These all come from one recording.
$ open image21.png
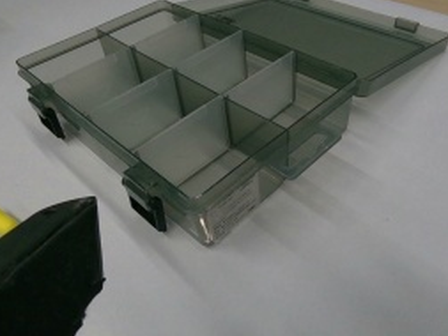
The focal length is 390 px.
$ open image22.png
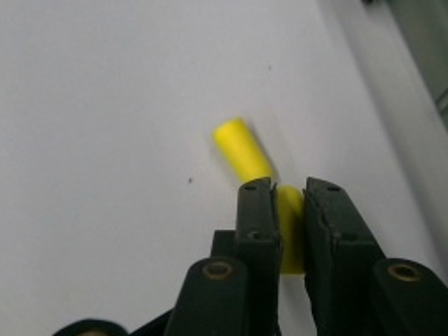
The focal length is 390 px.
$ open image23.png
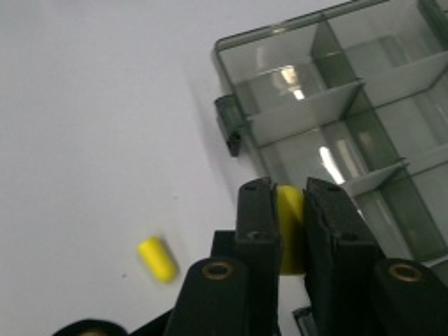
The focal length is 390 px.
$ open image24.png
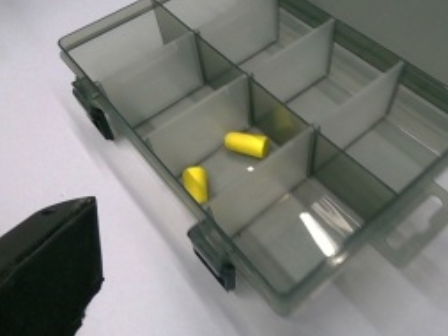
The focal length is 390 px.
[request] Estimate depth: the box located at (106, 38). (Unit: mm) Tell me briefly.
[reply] Looks like 246 mm.
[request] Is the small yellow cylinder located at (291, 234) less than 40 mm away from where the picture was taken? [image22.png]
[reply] No
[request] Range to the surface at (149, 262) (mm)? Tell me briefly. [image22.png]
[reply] It's about 130 mm away.
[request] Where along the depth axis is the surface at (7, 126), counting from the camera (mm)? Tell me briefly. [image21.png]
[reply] Maybe 303 mm.
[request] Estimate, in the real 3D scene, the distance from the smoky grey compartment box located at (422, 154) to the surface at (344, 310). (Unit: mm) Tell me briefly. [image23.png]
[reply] Roughly 142 mm in a straight line.
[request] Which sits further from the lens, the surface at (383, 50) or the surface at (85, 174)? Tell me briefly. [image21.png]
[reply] The surface at (383, 50) is farther.
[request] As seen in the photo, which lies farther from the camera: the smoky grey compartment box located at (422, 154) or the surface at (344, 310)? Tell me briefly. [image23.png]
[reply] I'd go with the smoky grey compartment box located at (422, 154).
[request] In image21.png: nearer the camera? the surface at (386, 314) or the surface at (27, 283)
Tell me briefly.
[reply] The surface at (27, 283) sits closer.
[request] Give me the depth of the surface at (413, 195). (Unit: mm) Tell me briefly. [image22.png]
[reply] Looks like 124 mm.
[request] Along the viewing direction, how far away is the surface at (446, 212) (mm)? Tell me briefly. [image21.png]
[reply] It's roughly 198 mm from the lens.
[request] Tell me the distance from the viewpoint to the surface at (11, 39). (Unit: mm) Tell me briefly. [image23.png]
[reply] Somewhere near 269 mm.
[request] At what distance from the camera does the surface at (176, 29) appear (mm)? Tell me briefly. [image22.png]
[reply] Depth: 152 mm.
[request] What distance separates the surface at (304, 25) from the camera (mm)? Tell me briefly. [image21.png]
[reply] The depth is 355 mm.
